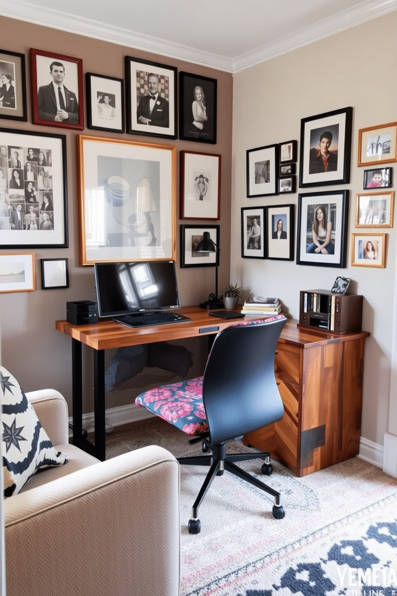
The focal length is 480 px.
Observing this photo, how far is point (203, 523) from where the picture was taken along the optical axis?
86.3 inches

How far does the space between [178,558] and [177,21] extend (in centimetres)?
281

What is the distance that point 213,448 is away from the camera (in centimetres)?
237

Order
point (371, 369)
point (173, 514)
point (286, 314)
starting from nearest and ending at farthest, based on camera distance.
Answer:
point (173, 514)
point (371, 369)
point (286, 314)

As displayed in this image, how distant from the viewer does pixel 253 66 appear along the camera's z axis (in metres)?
3.41

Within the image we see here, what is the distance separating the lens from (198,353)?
3.65 meters

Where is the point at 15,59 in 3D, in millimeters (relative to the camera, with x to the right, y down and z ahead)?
(-1022, -1330, 2678)

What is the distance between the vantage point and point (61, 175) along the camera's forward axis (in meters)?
2.90

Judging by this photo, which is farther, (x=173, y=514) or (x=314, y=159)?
(x=314, y=159)

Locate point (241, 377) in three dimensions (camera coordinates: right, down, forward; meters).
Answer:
(0.19, 0.35, 2.11)

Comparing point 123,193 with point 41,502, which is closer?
point 41,502

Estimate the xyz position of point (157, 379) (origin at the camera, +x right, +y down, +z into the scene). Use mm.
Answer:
(-291, 580, 3436)

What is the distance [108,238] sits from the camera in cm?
312

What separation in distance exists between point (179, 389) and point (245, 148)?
1.91 metres

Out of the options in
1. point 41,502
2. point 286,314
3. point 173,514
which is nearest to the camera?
point 41,502

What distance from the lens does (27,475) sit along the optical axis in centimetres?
147

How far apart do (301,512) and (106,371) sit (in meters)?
1.54

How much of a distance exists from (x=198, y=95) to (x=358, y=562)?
2.98 meters

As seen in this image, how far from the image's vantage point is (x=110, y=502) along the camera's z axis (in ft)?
4.17

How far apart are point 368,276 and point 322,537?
1402 millimetres

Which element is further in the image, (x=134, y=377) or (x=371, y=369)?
(x=134, y=377)

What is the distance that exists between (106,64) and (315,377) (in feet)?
7.50

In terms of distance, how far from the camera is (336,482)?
2562mm
